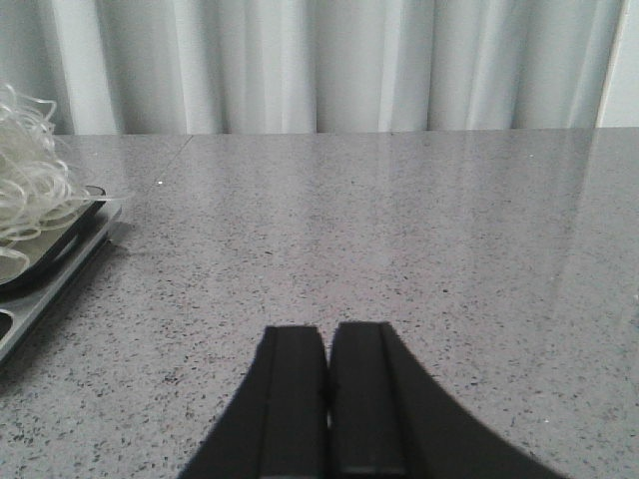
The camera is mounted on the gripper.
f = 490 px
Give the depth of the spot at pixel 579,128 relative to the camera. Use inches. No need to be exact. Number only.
27
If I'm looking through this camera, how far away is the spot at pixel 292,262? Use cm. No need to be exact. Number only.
35
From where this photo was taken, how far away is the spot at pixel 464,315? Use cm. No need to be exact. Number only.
29
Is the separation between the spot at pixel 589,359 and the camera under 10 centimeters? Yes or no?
No.
